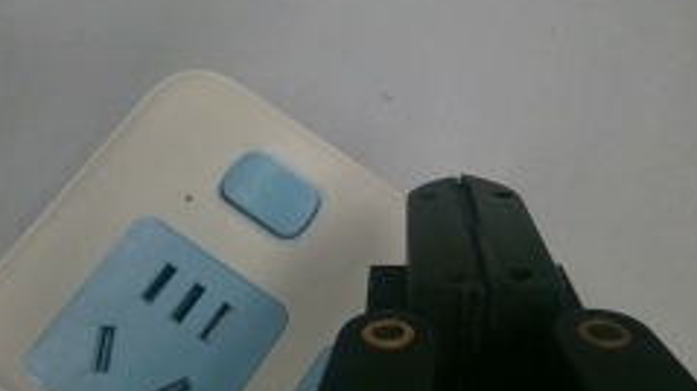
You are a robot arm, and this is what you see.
Operator: Grasp planning: width of the blue switch at <263, 188>?
Robot: 1.2 centimetres
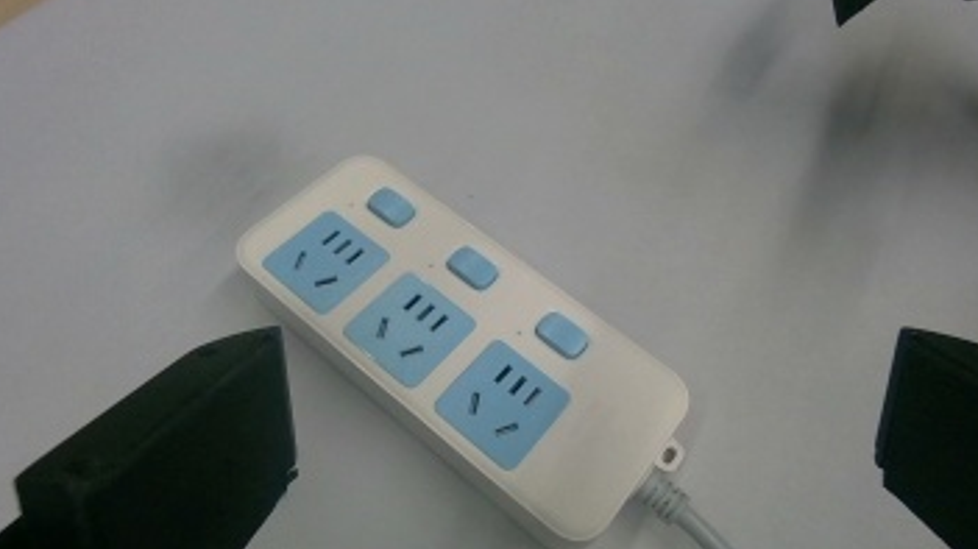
Operator: Grasp planning: width of the power strip at <528, 391>?
Robot: 7.2 centimetres
